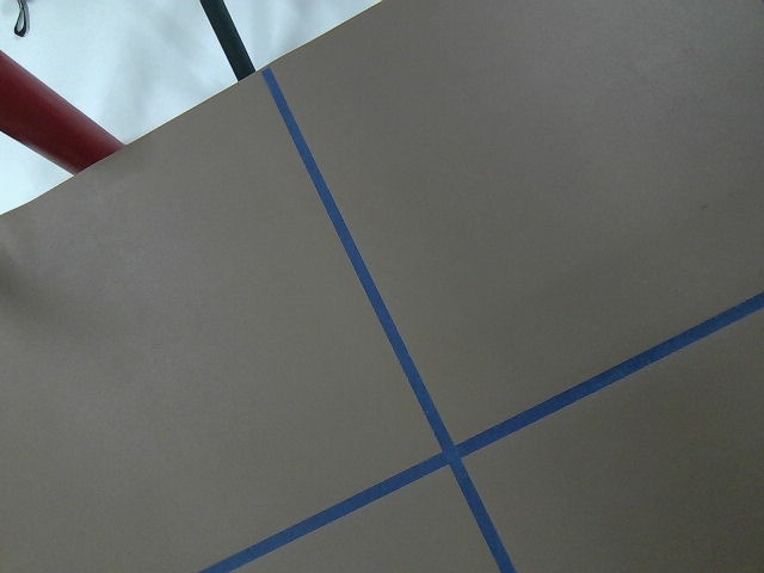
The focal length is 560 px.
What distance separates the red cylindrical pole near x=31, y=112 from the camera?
20.6 inches
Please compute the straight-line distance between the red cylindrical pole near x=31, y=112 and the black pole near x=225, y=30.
8.3 inches
